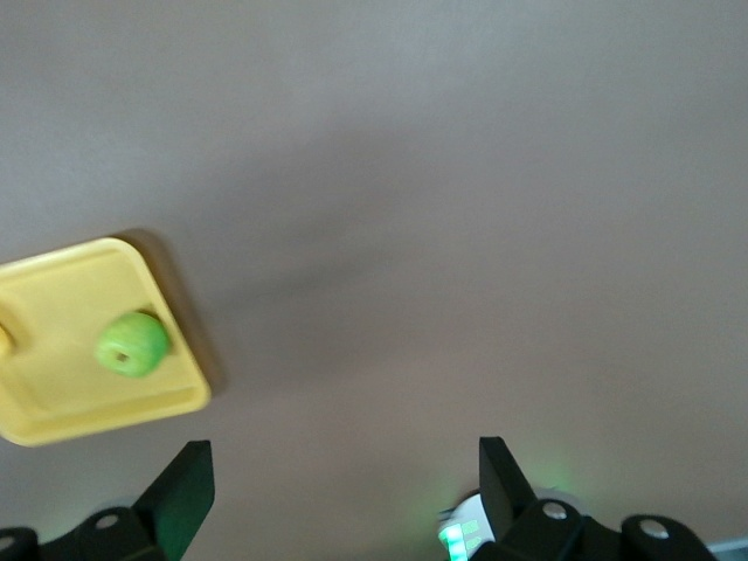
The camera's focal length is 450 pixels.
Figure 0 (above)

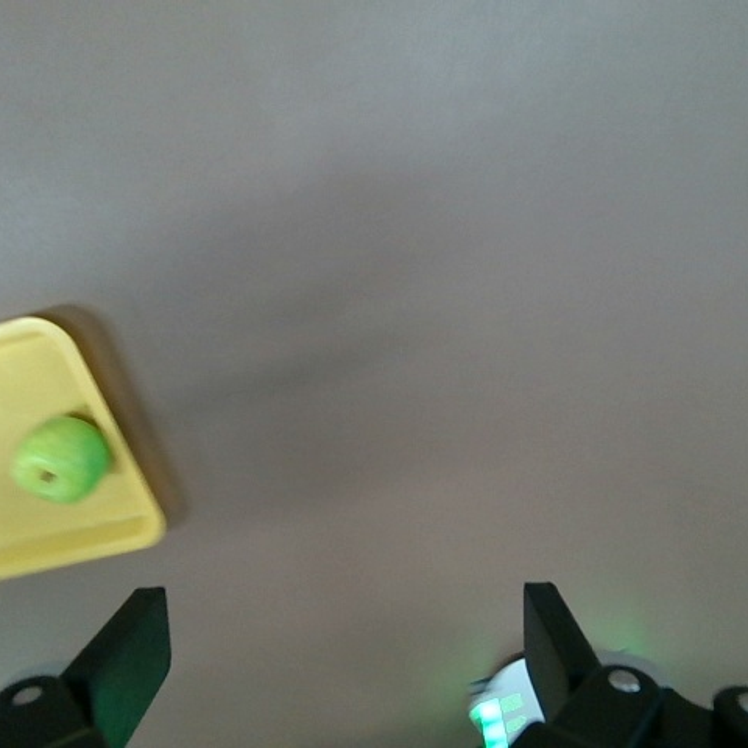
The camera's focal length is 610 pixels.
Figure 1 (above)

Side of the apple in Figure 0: left.
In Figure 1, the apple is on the left.
